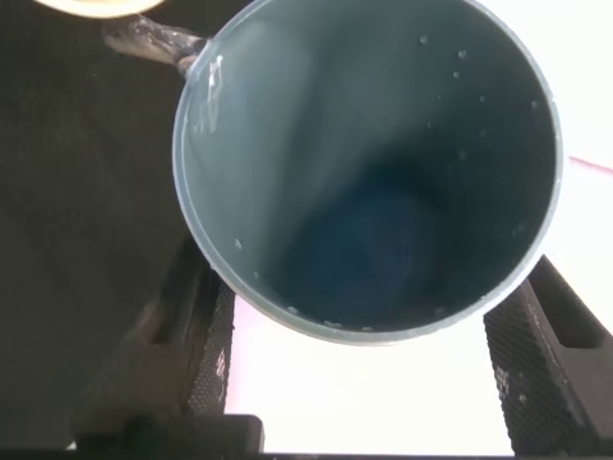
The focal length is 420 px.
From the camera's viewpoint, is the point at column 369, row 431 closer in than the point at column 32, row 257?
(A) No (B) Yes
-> (A) No
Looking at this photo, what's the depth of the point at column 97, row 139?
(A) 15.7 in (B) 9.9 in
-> (B) 9.9 in
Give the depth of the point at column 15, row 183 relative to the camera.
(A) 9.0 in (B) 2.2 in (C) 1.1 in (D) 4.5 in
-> (A) 9.0 in
